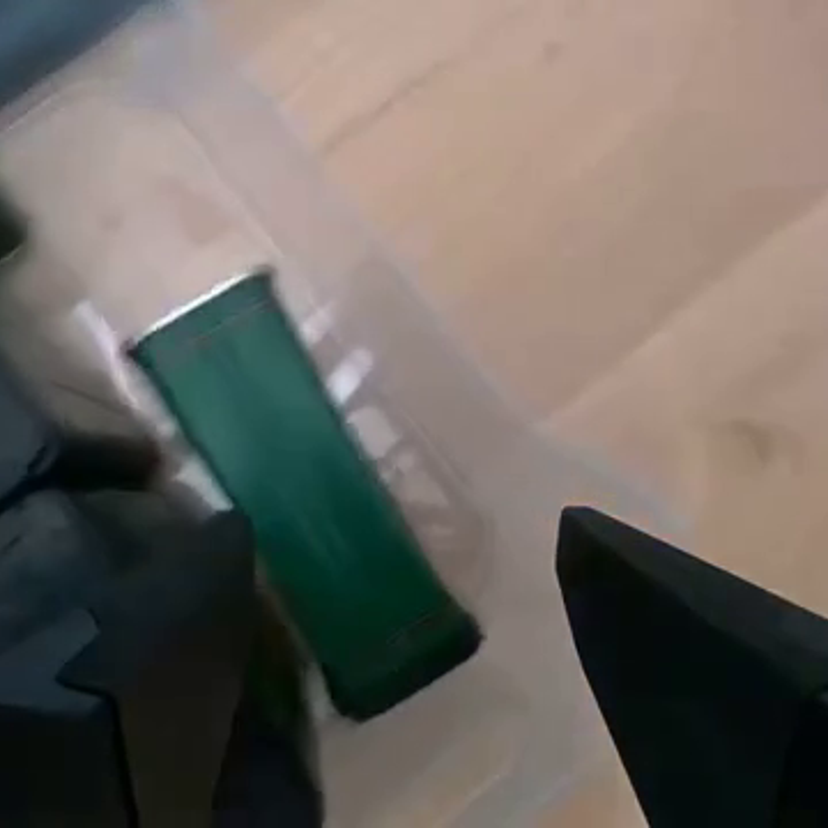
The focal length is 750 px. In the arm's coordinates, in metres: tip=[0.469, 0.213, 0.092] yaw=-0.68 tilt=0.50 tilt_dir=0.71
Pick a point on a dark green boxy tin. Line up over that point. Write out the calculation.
Dark green boxy tin: pixel (392, 633)
Going straight down, the gripper lands at: (368, 547)
Offset right in the image ≈ 0.004 m
Offset up in the image ≈ -0.016 m
Image right, in the arm's axes = (cos(yaw), sin(yaw)) = (cos(-0.68), sin(-0.68)) = (0.778, -0.629)
Image up, in the arm's axes = (-sin(yaw), cos(yaw)) = (0.629, 0.778)
Move = offset right · image right + offset up · image up = 0.004 · (0.778, -0.629) + (-0.016) · (0.629, 0.778) = (-0.007, -0.015) m
New position = tip + move = (0.469, 0.213) + (-0.007, -0.015) = (0.462, 0.198) m
Length of the move = √((-0.007)² + (-0.015)²) = 0.017 m
Lined up before moving (within 0.02 m)? 0.017 < 0.02, so yes
